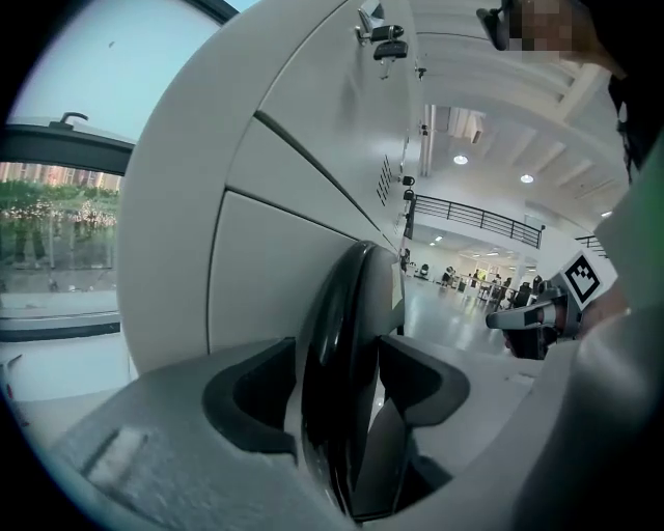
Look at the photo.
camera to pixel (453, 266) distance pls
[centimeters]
582
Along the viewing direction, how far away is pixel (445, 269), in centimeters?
604
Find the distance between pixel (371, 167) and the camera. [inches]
6
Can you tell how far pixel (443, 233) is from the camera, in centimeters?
576
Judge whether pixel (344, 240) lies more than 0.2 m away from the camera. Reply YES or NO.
NO
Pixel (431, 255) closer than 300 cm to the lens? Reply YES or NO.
NO
